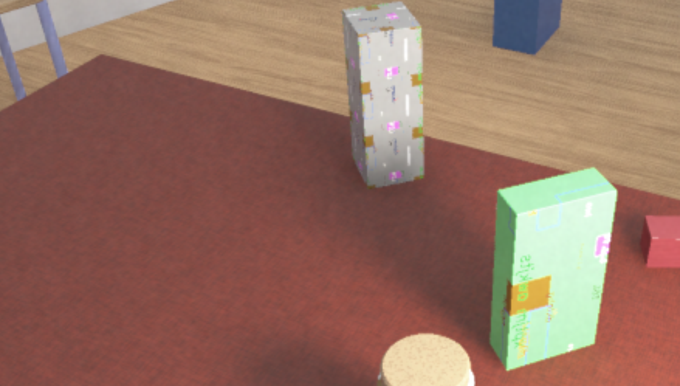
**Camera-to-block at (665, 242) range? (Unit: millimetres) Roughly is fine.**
840

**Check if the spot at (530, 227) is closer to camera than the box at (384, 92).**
yes

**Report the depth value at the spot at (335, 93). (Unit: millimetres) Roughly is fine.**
2621

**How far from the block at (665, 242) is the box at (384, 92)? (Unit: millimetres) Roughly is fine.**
342

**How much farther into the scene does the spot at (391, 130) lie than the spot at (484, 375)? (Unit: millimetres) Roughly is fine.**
215

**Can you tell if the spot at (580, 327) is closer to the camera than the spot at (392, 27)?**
yes

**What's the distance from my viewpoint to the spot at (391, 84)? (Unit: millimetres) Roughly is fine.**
942

